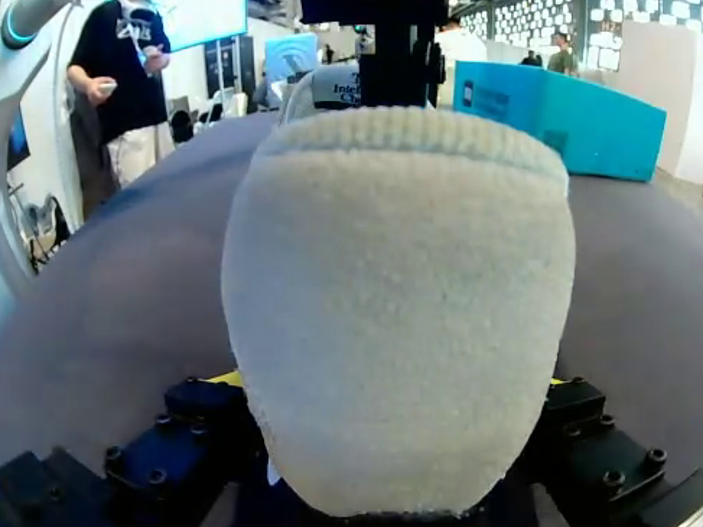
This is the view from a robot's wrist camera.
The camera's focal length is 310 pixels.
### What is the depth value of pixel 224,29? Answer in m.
Around 1.322 meters.

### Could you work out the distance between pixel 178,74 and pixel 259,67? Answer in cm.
Estimated: 162.0 centimeters.

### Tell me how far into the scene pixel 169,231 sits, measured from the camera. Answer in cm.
Estimated at 27.0 centimeters.

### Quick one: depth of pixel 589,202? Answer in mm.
It's 267 millimeters away.

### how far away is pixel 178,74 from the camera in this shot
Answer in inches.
113.7 inches, roughly.

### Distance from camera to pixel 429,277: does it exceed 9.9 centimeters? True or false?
false

